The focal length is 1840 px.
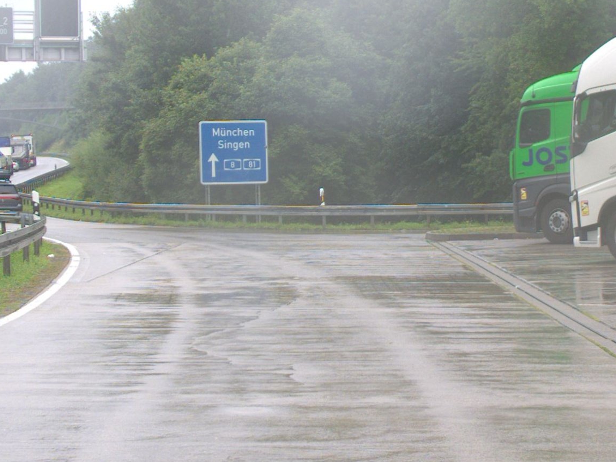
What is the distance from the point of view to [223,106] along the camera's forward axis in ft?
234

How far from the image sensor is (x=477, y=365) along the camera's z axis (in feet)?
50.2

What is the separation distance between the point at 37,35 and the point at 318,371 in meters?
49.9

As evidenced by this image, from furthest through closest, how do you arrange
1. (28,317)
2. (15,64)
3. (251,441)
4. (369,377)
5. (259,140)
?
1. (259,140)
2. (15,64)
3. (28,317)
4. (369,377)
5. (251,441)

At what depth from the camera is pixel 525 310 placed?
21660mm

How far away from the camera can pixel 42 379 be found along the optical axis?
13.9 m

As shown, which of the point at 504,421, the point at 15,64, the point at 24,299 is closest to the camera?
the point at 504,421

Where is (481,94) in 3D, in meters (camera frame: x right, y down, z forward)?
(7.50, -5.88, 79.23)

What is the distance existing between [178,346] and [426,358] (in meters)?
2.45

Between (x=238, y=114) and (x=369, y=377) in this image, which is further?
(x=238, y=114)

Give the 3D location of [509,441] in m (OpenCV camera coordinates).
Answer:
(1.18, 1.22, 10.76)

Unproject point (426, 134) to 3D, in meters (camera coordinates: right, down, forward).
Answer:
(5.14, -4.19, 79.87)

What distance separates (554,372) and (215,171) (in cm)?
5167

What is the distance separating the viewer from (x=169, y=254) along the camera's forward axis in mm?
37652

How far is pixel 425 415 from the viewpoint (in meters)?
12.0

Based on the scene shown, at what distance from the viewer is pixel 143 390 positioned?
13077 millimetres

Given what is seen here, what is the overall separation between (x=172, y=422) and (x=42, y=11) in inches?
2076

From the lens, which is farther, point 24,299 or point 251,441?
point 24,299

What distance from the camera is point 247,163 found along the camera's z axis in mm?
66710

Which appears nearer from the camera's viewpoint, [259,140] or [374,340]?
[374,340]

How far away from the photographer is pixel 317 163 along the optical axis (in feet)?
232

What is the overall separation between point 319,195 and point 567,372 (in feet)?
183

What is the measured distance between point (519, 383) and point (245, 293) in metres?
11.0
